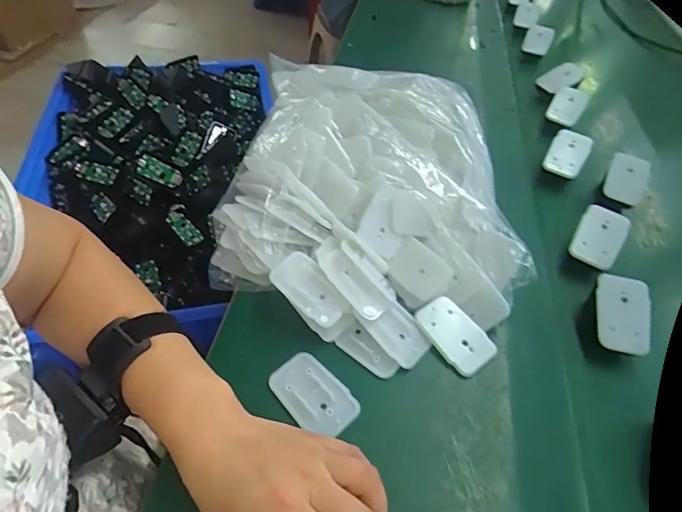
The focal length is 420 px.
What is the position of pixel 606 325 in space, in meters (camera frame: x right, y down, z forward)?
(0.225, 0.059, 0.358)

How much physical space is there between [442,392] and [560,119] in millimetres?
433

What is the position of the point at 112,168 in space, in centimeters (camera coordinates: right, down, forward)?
(-35.1, -13.4, 64.7)

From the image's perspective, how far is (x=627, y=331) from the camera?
1.154ft

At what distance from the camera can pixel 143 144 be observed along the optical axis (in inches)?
26.99

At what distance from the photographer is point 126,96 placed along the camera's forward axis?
76.4 centimetres

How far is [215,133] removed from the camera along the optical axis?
711 mm

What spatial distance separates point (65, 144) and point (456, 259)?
2.143ft

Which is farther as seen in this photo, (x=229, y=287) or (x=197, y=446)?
(x=229, y=287)

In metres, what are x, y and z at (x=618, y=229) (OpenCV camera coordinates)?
(0.274, -0.027, 0.416)

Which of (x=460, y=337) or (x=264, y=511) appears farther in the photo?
(x=460, y=337)

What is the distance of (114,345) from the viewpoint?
0.285 m

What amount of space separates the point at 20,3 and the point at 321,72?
6.367 feet

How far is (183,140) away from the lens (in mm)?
701

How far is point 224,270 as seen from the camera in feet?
1.339

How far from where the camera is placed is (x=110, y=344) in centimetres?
28.6

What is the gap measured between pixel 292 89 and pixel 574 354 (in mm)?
423

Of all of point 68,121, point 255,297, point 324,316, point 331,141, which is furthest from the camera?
point 68,121

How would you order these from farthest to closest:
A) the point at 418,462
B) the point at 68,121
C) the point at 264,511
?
the point at 68,121
the point at 418,462
the point at 264,511

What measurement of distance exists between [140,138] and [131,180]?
8.7 cm

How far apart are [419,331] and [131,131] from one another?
25.64 inches

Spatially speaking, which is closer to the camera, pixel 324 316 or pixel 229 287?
pixel 324 316

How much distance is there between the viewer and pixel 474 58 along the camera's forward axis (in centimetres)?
73.1
